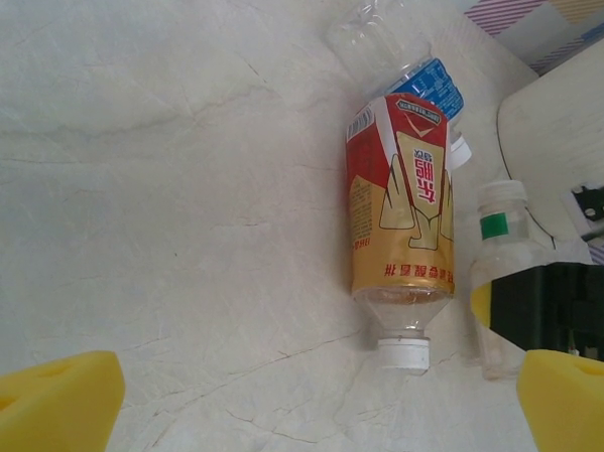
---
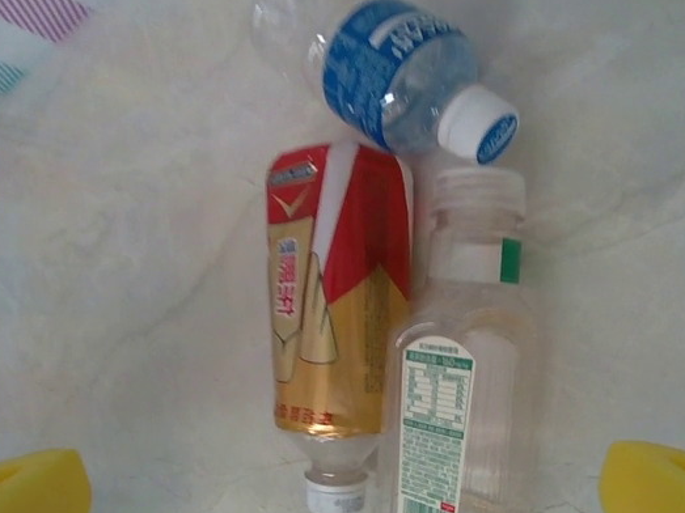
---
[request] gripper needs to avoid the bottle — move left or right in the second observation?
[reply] left
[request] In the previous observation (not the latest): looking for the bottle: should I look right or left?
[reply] right
